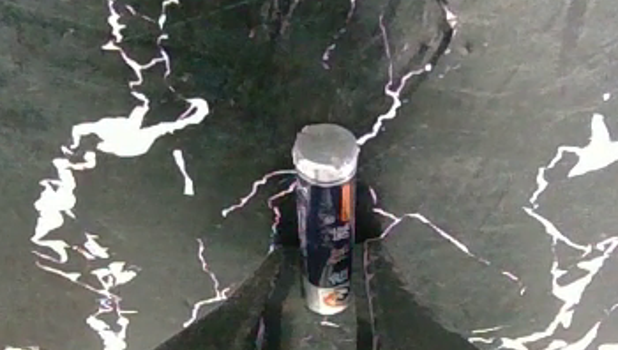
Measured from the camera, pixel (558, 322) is 17.2 cm away.
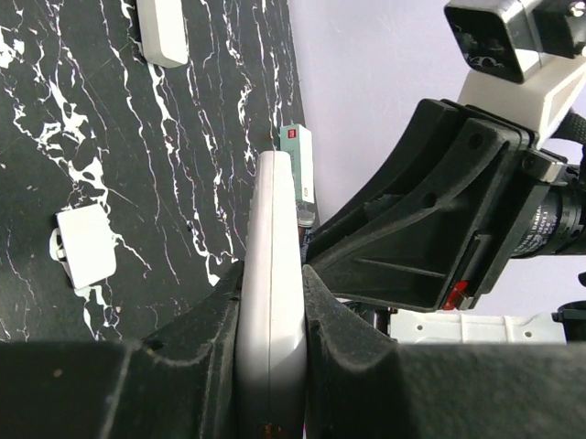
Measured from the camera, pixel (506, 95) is 19.3 cm away.
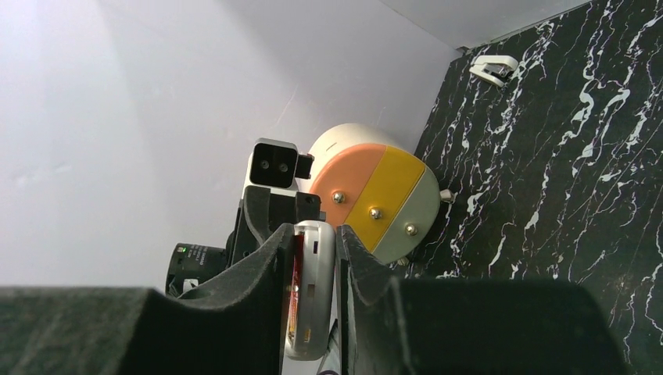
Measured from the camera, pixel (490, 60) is 64.2 cm away.
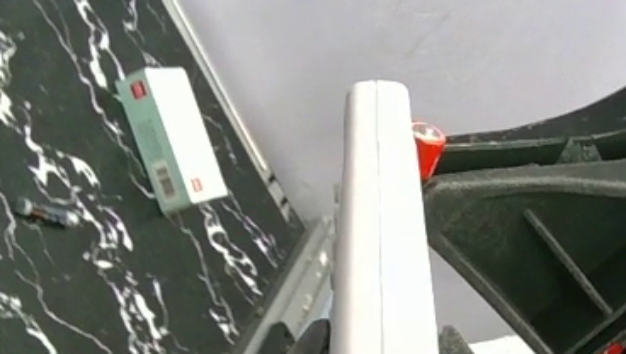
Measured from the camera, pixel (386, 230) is 12.9 cm away.
